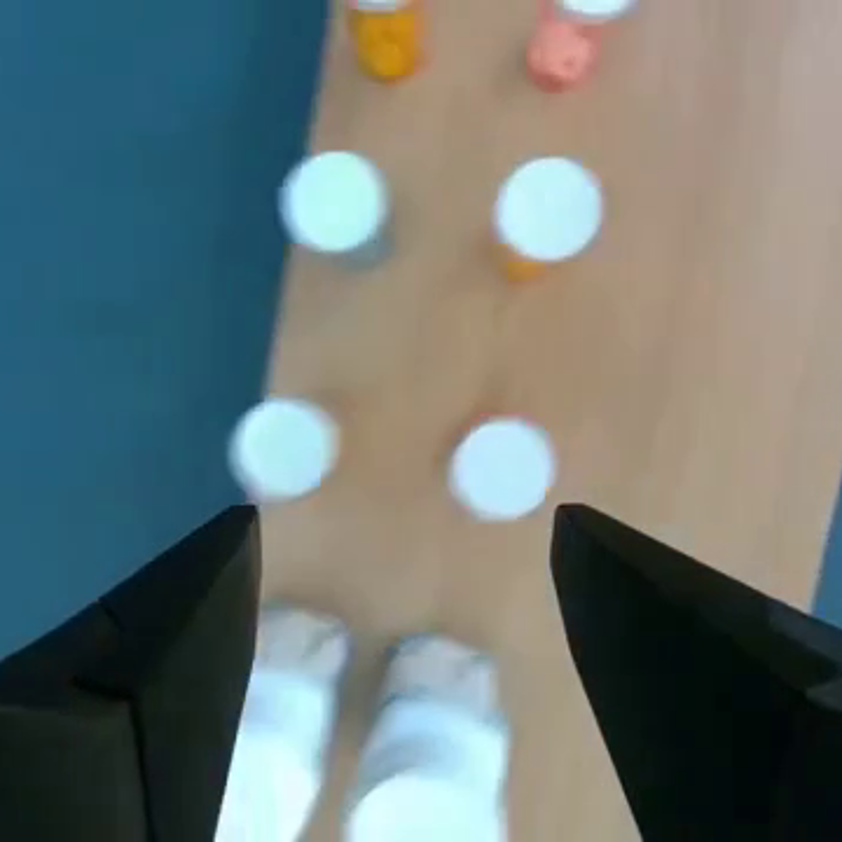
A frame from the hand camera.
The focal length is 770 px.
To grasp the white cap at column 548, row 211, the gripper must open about 2.7 centimeters.
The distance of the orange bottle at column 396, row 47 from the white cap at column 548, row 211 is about 8.2 centimeters.
